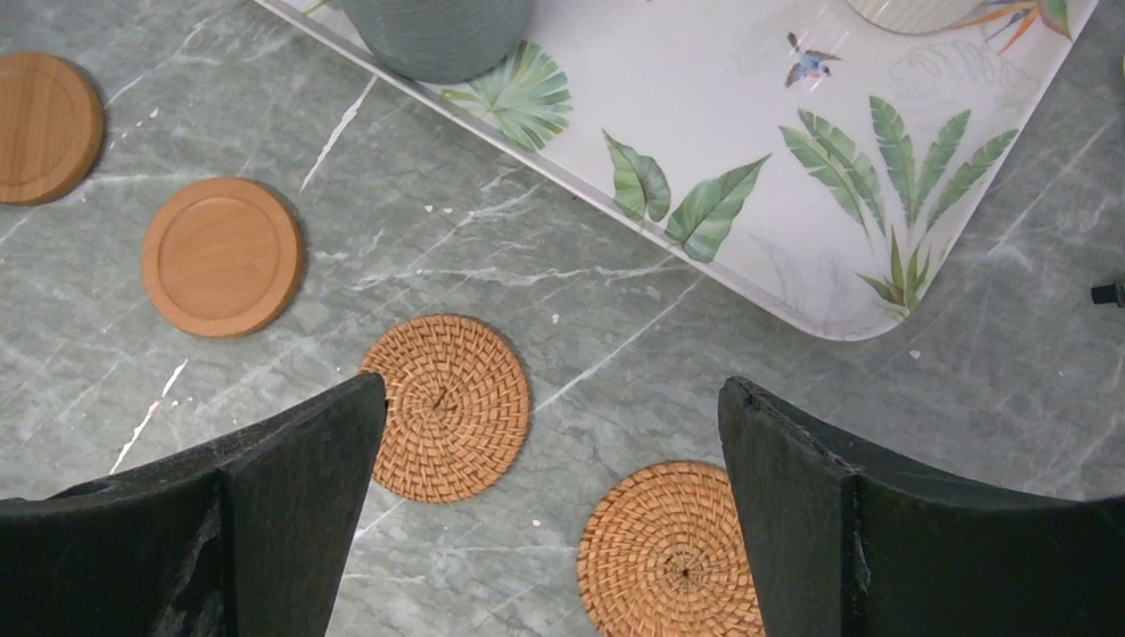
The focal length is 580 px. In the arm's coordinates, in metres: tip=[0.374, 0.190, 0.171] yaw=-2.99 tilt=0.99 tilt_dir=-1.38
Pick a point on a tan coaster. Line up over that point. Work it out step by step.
Tan coaster: at (447, 364)
Spot straight below the gripper: (580, 387)
Offset right in the picture ≈ -0.070 m
Offset up in the picture ≈ 0.012 m
Picture right, in the arm's axes = (cos(yaw), sin(yaw)) = (cos(-2.99), sin(-2.99)) = (-0.989, -0.151)
Picture up, in the arm's axes = (-sin(yaw), cos(yaw)) = (0.151, -0.989)
Move = offset right · picture right + offset up · picture up = -0.070 · (-0.989, -0.151) + 0.012 · (0.151, -0.989) = (0.071, -0.001) m
Target = tip + move = (0.374, 0.190) + (0.071, -0.001) = (0.445, 0.189) m
Distance to move = √(0.071² + (-0.001)²) = 0.071 m
Lined up to begin with (within 0.02 m)? 0.071 ≥ 0.02, so no
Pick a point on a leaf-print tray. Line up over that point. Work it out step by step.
Leaf-print tray: at (787, 136)
Spot straight below the gripper: (580, 387)
Offset right in the picture ≈ 0.112 m
Offset up in the picture ≈ 0.135 m
Picture right, in the arm's axes = (cos(yaw), sin(yaw)) = (cos(-2.99), sin(-2.99)) = (-0.989, -0.151)
Picture up, in the arm's axes = (-sin(yaw), cos(yaw)) = (0.151, -0.989)
Move = offset right · picture right + offset up · picture up = 0.112 · (-0.989, -0.151) + 0.135 · (0.151, -0.989) = (-0.090, -0.150) m
Target = tip + move = (0.374, 0.190) + (-0.090, -0.150) = (0.284, 0.040) m
Distance to move = √((-0.090)² + (-0.150)²) = 0.175 m
Lined up to begin with (within 0.02 m)? 0.175 ≥ 0.02, so no
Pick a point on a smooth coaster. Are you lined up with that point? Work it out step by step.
Smooth coaster: at (224, 248)
Spot straight below the gripper: (580, 387)
Offset right in the picture ≈ -0.196 m
Offset up in the picture ≈ 0.074 m
Picture right, in the arm's axes = (cos(yaw), sin(yaw)) = (cos(-2.99), sin(-2.99)) = (-0.989, -0.151)
Picture up, in the arm's axes = (-sin(yaw), cos(yaw)) = (0.151, -0.989)
Move = offset right · picture right + offset up · picture up = -0.196 · (-0.989, -0.151) + 0.074 · (0.151, -0.989) = (0.205, -0.044) m
Target = tip + move = (0.374, 0.190) + (0.205, -0.044) = (0.579, 0.146) m
Distance to move = √(0.205² + (-0.044)²) = 0.210 m
Lined up (within 0.02 m)? 0.210 ≥ 0.02, so no
